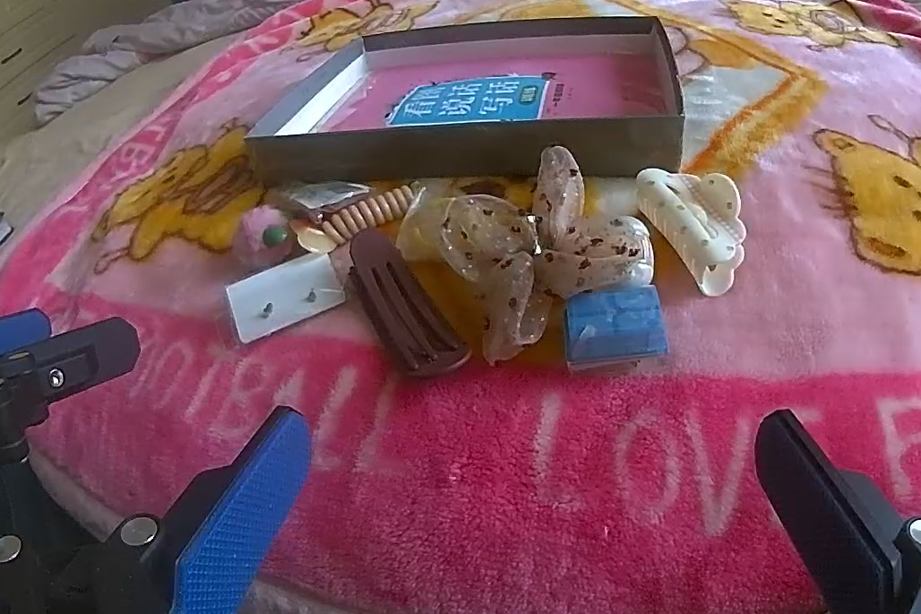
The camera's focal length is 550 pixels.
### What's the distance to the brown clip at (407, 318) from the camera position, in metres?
In camera coordinates, the brown clip at (407, 318) has a depth of 0.26 metres.

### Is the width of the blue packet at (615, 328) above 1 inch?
yes

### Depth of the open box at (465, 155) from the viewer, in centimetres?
Relative to the camera, the open box at (465, 155) sits at a depth of 34 centimetres.

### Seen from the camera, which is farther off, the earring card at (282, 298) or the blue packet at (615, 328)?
Checking the earring card at (282, 298) against the blue packet at (615, 328), the farther from the camera turns out to be the earring card.

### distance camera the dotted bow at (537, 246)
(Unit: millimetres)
The dotted bow at (537, 246) is at a depth of 260 millimetres.

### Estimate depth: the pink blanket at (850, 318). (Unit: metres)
The distance from the camera to the pink blanket at (850, 318) is 0.23 metres.

